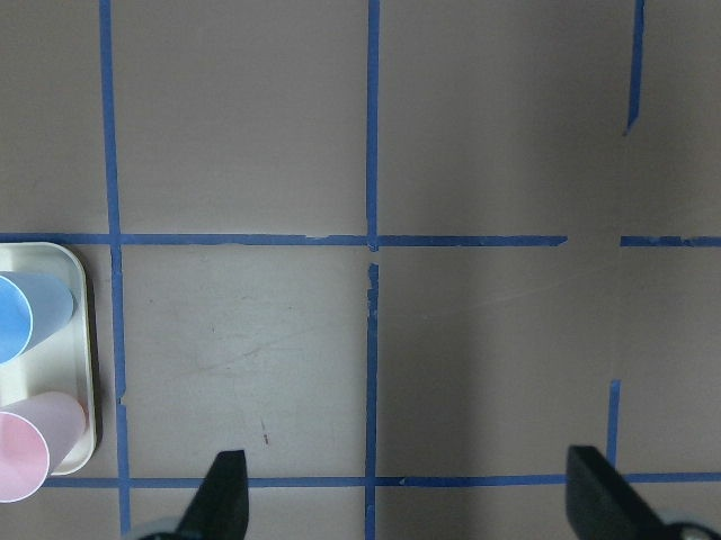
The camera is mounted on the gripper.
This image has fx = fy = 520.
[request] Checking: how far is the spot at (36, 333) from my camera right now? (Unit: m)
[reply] Approximately 0.411 m.
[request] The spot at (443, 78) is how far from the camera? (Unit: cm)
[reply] 47.5 cm from the camera.
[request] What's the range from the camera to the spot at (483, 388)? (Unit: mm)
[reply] 507 mm or so.
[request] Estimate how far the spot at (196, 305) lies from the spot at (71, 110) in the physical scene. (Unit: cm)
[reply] Around 20.6 cm, point to point.
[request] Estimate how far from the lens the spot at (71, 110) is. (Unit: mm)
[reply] Approximately 467 mm.
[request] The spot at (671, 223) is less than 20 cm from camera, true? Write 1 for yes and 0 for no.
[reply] 0
